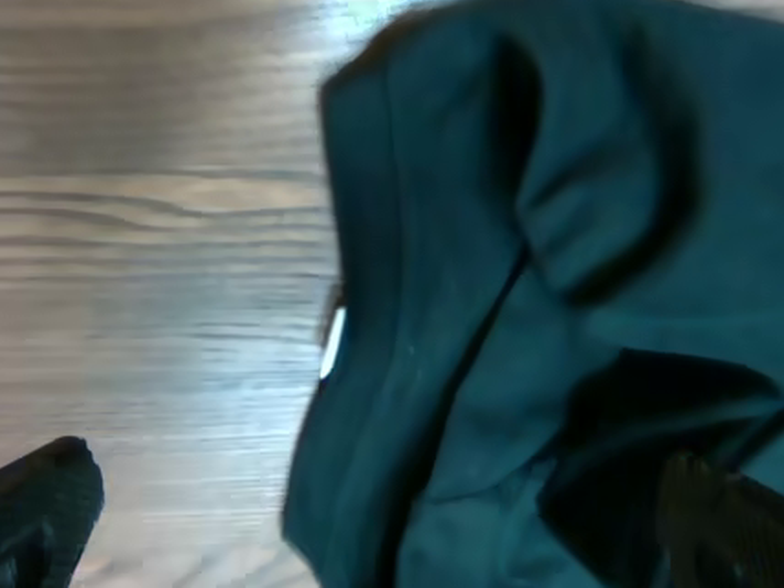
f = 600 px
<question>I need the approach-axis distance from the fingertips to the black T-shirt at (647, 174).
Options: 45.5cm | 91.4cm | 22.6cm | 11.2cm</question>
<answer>11.2cm</answer>
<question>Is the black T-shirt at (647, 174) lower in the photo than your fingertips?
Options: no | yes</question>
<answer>no</answer>
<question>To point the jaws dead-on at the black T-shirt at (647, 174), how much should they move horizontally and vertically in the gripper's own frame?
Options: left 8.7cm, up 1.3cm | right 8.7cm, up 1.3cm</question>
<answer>right 8.7cm, up 1.3cm</answer>
